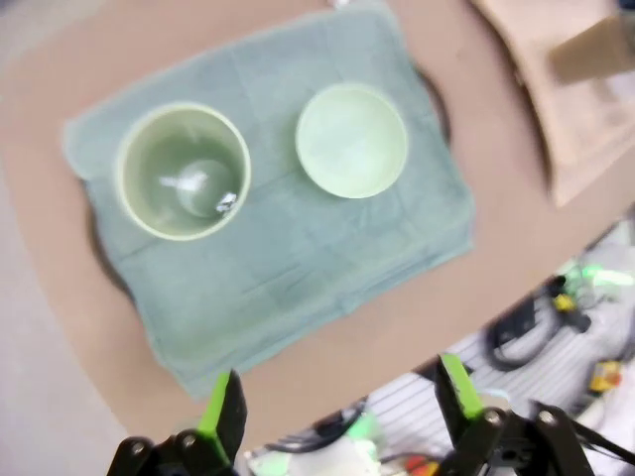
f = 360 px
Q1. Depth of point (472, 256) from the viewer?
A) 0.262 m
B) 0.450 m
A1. B)

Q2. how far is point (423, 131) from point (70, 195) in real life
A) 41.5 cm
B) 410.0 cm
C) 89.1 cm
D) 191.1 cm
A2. A)

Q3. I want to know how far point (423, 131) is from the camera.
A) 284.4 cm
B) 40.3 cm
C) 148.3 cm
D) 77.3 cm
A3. B)

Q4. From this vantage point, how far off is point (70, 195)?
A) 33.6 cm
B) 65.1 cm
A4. A)

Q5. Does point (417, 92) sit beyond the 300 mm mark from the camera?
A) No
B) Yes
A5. B)

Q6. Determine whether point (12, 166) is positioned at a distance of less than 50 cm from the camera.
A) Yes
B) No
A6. A)

